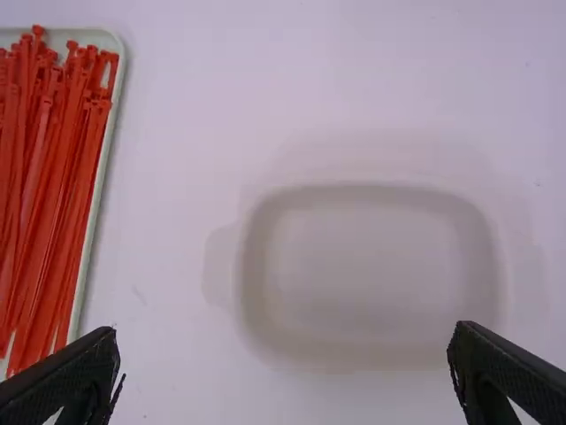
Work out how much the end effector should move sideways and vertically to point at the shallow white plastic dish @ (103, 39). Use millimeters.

185 millimeters to the left / 82 millimeters up

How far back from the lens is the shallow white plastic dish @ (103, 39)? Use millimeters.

347 millimeters

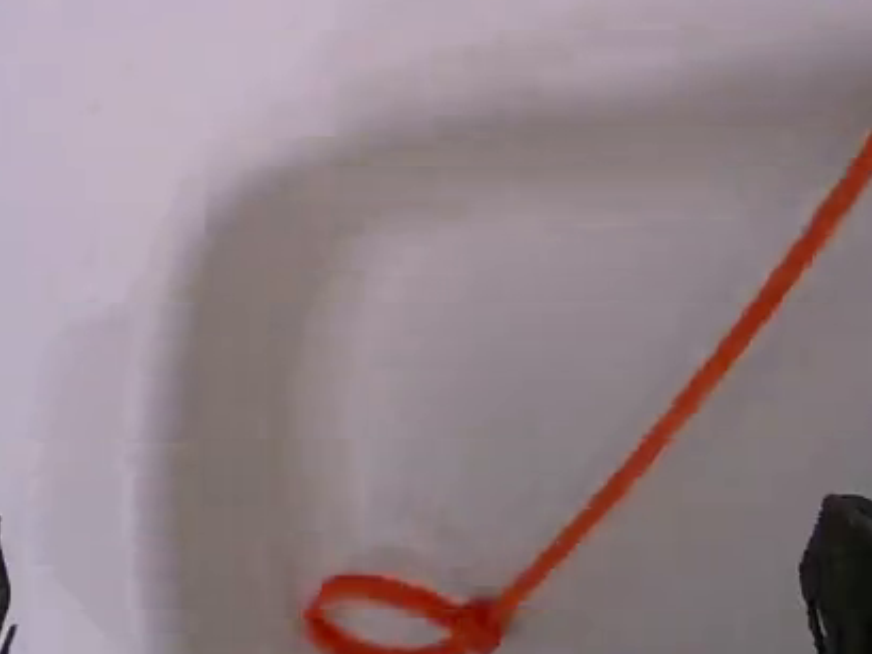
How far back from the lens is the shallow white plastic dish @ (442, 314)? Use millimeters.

185 millimeters

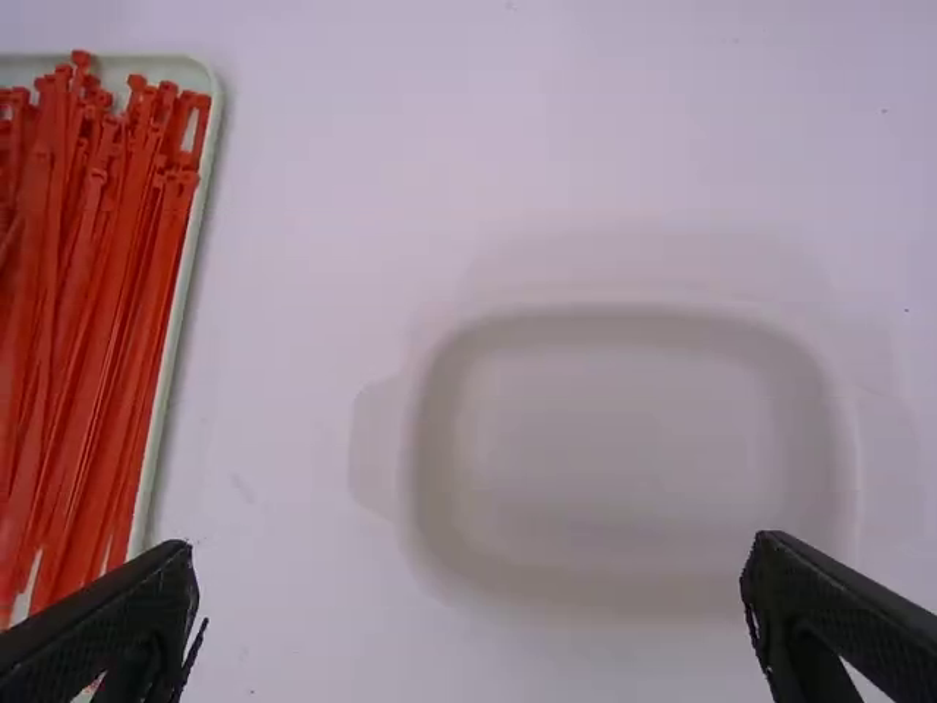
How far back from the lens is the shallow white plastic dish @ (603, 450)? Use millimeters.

284 millimeters

